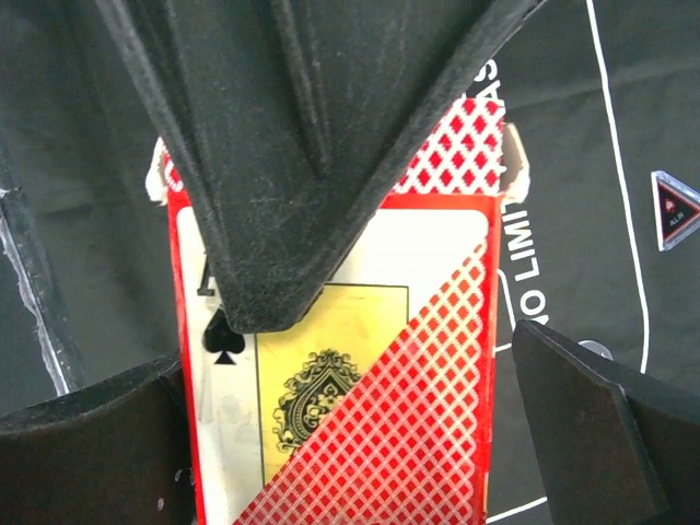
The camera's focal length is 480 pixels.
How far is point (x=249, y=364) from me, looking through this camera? About 3.9 inches
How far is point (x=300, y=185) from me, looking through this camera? About 3.1 inches
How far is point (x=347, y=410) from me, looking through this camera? About 3.8 inches
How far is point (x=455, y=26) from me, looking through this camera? About 2.6 inches
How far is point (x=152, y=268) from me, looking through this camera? About 14.6 inches
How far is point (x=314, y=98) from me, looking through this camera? About 2.8 inches
